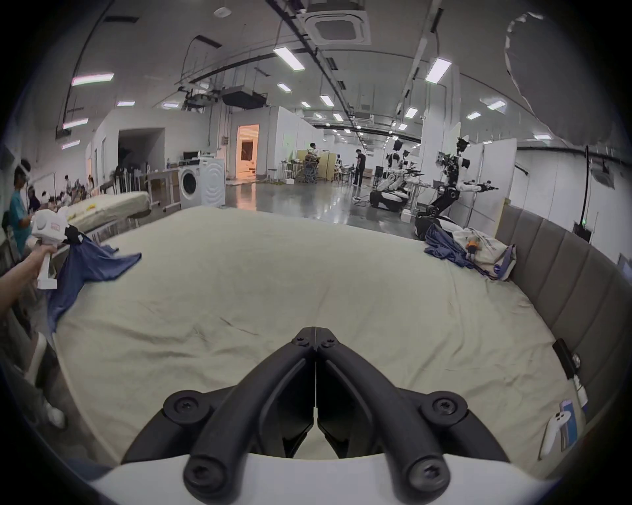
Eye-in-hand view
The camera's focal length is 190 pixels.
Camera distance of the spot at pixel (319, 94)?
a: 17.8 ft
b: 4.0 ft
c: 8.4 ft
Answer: a: 17.8 ft
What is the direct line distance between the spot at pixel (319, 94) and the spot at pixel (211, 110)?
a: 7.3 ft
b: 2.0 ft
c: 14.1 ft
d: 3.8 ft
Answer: c: 14.1 ft
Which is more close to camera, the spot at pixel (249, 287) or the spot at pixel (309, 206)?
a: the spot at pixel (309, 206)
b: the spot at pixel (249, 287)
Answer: b: the spot at pixel (249, 287)
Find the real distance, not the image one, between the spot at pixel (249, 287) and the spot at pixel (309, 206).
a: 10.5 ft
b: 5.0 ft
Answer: a: 10.5 ft
